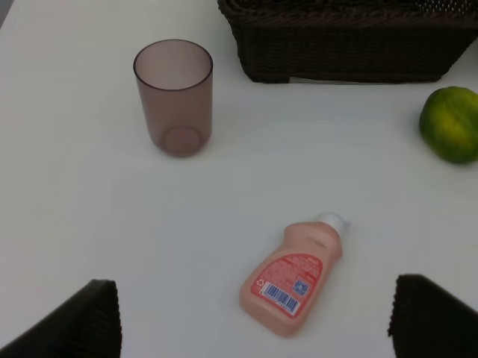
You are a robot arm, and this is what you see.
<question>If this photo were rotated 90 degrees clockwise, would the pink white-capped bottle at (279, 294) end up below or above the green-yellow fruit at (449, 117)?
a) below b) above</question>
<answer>b)</answer>
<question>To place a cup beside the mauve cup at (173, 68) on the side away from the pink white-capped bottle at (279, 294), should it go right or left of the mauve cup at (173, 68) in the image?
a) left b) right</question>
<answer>a)</answer>
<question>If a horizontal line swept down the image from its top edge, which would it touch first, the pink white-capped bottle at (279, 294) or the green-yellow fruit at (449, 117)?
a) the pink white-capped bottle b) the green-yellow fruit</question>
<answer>b)</answer>
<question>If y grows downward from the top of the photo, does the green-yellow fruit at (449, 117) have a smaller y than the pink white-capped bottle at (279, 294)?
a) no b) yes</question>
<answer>b)</answer>
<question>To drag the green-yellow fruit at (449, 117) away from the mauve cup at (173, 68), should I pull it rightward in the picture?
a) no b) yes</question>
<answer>b)</answer>
